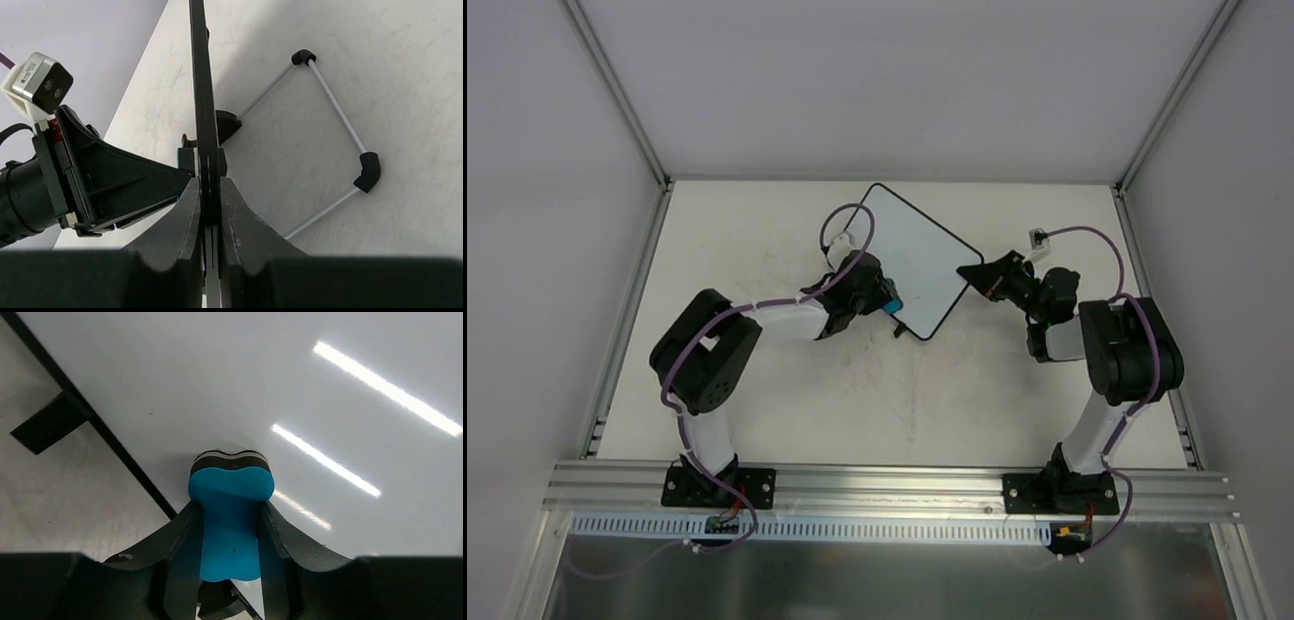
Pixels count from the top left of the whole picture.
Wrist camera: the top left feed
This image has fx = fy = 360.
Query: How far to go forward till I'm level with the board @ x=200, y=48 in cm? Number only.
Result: 3.6
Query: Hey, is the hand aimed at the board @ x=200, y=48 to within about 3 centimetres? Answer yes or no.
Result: no
